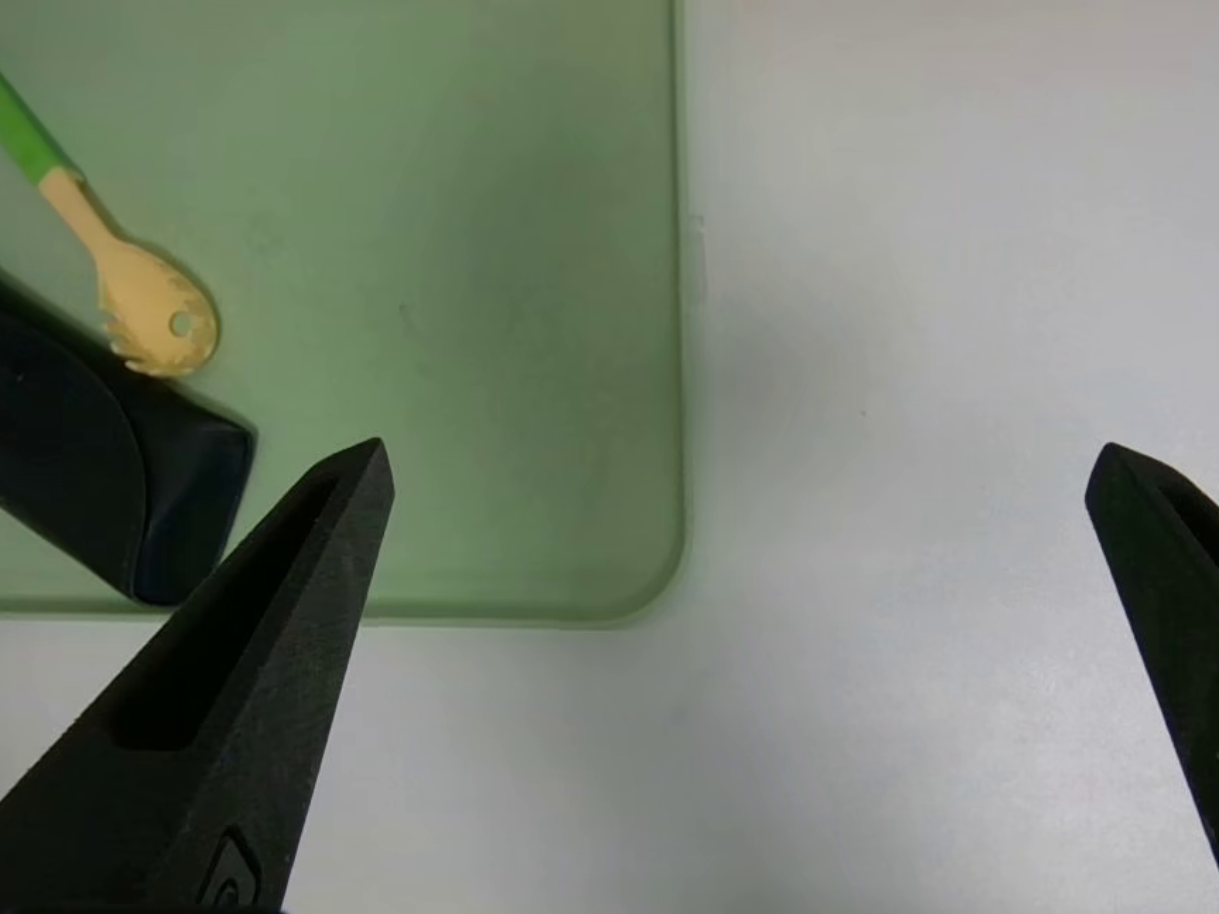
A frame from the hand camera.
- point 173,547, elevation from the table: 3 centimetres
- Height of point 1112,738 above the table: 0 centimetres
